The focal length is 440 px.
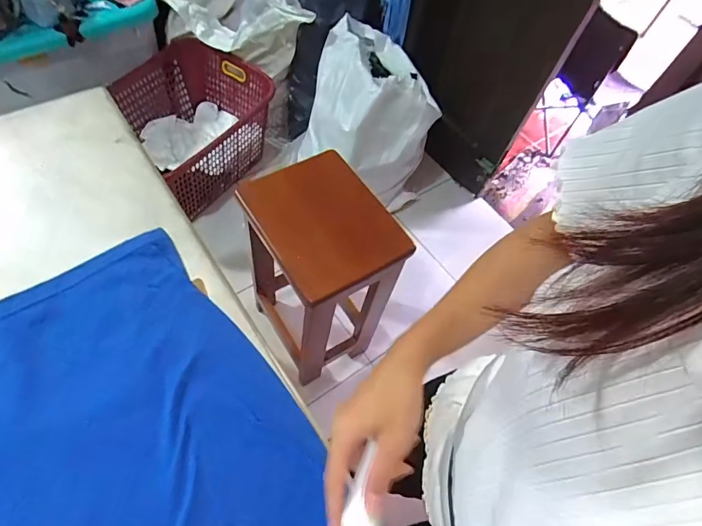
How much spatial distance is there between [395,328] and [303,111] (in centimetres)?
85.0

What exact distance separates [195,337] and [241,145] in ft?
3.54

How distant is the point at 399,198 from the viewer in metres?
1.50

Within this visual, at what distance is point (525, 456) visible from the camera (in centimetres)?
22.7

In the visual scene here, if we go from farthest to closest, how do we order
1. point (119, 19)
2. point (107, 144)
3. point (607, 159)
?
1. point (119, 19)
2. point (107, 144)
3. point (607, 159)

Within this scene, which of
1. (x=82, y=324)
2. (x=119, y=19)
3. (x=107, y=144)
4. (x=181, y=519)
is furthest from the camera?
(x=119, y=19)

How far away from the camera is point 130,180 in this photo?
522 millimetres

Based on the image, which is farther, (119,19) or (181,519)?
(119,19)

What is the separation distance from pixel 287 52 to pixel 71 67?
2.175 ft

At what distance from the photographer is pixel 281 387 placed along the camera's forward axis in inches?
16.31

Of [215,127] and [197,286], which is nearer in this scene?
[197,286]

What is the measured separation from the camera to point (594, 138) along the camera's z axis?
32.1cm

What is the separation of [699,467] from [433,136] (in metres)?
1.48

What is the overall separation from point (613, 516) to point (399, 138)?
115.3 cm

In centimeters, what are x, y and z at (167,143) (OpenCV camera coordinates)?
(-64.0, -41.6, 147.8)

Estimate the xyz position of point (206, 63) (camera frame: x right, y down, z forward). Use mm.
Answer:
(-494, -680, 1450)

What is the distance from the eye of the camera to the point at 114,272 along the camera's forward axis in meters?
0.45

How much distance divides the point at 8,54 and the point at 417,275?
139.9 centimetres

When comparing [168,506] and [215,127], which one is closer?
[168,506]

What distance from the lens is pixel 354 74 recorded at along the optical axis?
4.153 ft

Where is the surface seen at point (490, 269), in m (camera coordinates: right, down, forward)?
(0.116, 0.005, 0.373)

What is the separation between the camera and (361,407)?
328 mm

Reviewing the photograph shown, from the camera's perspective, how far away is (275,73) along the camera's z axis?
144.9cm
